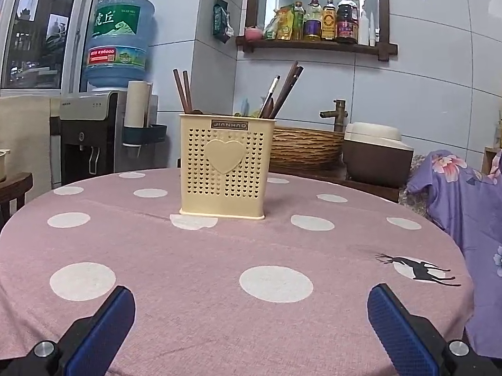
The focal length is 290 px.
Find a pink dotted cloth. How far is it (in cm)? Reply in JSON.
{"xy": [251, 371], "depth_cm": 16.2}
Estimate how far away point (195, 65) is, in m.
1.053
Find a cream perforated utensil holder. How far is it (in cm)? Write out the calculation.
Position in the image: (225, 151)
Edge pixels: (181, 163), (268, 169)
Size in pixels = √((268 − 181)² + (169 − 163)²) = 87 px
Real size ≈ 12.9 cm
Distance from the camera = focal length × real size ÷ size in pixels = 290 × 12.9 ÷ 87 = 43.0 cm
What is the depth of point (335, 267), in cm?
31.2
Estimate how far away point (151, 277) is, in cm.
26.2
